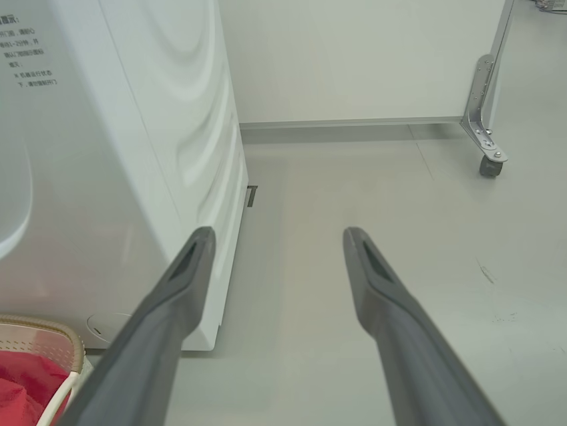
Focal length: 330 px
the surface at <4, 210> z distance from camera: 32.7 centimetres
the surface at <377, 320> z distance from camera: 8.5 centimetres
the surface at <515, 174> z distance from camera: 84.4 centimetres
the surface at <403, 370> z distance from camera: 6.8 centimetres
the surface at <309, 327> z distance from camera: 55.2 centimetres
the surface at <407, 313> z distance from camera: 8.0 centimetres
